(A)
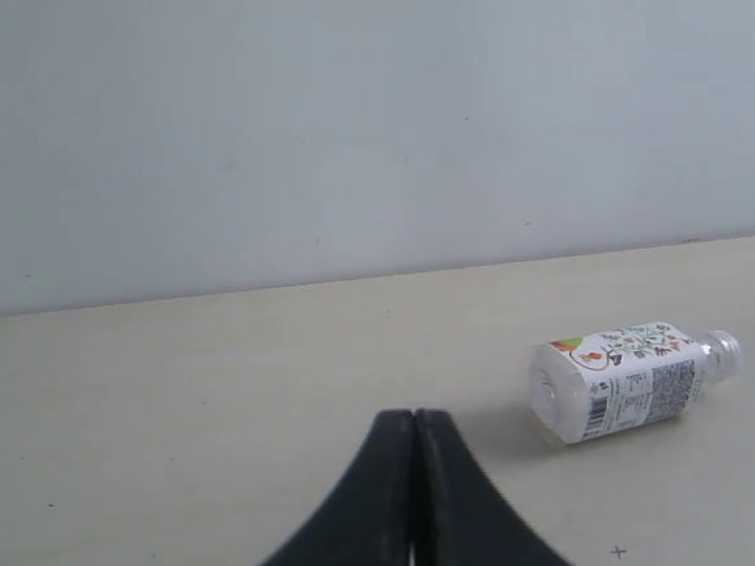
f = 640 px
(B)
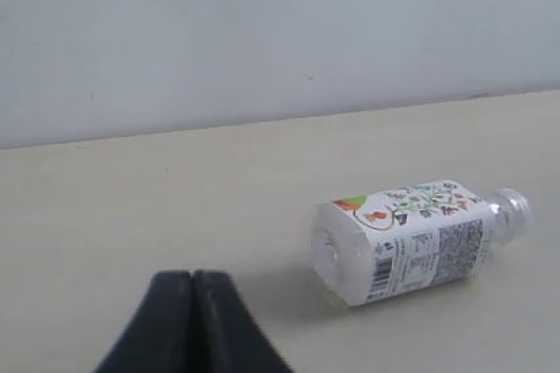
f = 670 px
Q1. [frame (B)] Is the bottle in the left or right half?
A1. right

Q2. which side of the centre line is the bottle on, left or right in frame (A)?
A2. right

